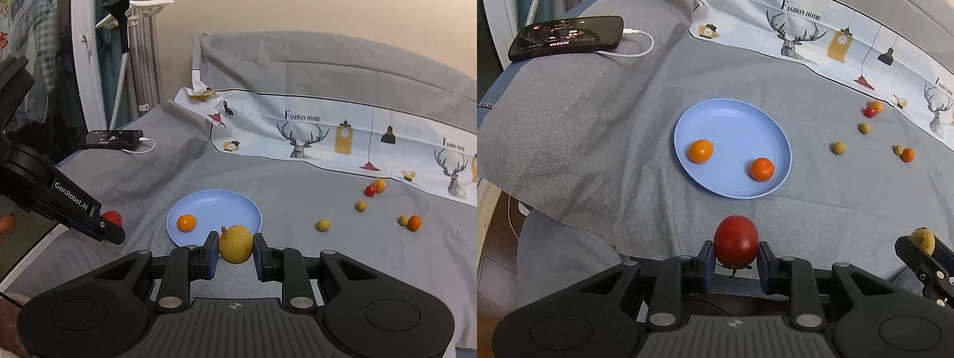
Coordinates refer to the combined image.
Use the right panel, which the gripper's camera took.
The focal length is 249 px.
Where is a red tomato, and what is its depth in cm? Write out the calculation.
Position in the image: (736, 243)
Endpoints: (718, 225), (754, 260)
Size in the image = √((754 − 718)² + (260 − 225)²) = 50 px
True size ≈ 2.9 cm
Depth = focal length × true size / size in the image = 249 × 2.9 / 50 = 14.4 cm
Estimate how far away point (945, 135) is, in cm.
69.2
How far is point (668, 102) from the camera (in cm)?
41.3
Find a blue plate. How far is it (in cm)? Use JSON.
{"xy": [711, 114], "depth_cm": 41.5}
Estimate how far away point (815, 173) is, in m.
0.435
